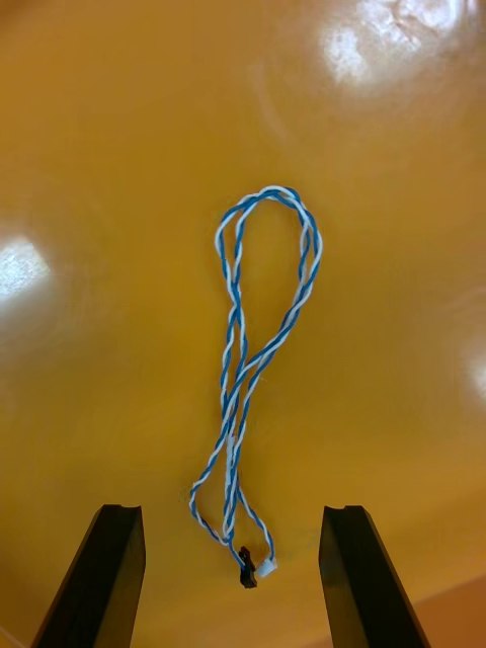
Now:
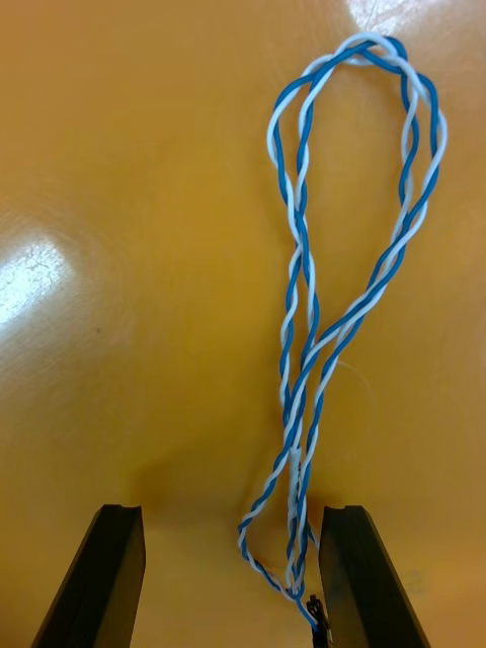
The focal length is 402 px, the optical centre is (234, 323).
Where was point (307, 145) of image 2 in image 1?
[241, 243]
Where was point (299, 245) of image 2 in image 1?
[234, 304]
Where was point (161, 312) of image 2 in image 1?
[142, 341]
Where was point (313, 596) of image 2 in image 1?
[243, 547]
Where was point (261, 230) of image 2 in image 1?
[211, 292]
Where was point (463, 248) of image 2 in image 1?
[339, 309]
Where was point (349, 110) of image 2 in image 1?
[267, 224]
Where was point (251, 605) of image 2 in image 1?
[197, 552]
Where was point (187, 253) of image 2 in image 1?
[162, 304]
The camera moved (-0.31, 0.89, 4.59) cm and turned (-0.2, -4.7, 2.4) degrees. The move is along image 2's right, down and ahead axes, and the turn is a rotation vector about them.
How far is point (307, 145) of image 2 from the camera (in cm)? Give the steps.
In image 1: (241, 243)
Lens distortion: small
Without the rotation = (241, 243) rotated by (0.2, 4.7, -2.4) degrees = (271, 240)
Parallax in y = 240 - 145 = 95 px
Pixels from centre = 240 - 323 = -83 px
Depth = (focal length × move down - pixels from centre × move ahead) / parallax = (402 × 0.89 - (-83) × 4.59) / 95 = (357.78 - (-380.97)) / 95 = 738.75 / 95 = 7.8 cm
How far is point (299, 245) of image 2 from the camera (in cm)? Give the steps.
In image 1: (234, 304)
Lens distortion: small
Without the rotation = (234, 304) rotated by (0.2, 4.7, -2.4) degrees = (266, 302)
Parallax in y = 302 - 245 = 57 px
Pixels from centre = 302 - 323 = -21 px
Depth = (focal length × move down - pixels from centre × move ahead) / parallax = (402 × 0.89 - (-21) × 4.59) / 57 = (357.78 - (-96.39)) / 57 = 454.17 / 57 = 8.0 cm
